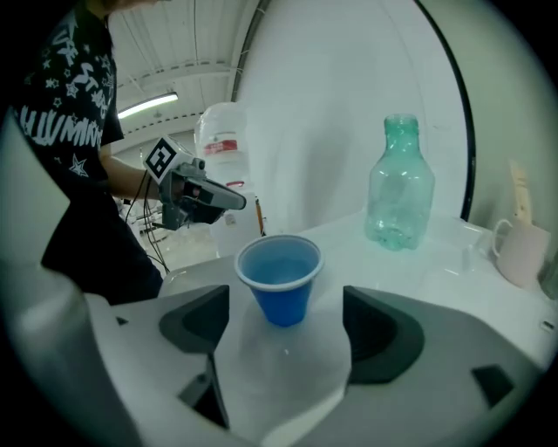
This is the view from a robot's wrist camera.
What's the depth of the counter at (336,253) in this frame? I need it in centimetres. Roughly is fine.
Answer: Its depth is about 22 centimeters.
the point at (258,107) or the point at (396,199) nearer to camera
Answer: The point at (396,199).
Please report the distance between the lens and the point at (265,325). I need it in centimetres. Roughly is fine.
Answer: Roughly 11 centimeters from the viewpoint.
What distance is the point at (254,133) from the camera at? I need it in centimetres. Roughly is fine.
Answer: Its depth is about 136 centimeters.
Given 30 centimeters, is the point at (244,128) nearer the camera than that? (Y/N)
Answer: N.
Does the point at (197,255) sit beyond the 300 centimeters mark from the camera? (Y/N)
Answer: N.
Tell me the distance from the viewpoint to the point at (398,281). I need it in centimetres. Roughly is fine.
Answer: Its depth is about 14 centimeters.
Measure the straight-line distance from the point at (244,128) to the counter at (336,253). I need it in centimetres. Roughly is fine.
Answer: Around 80 centimeters, point to point.
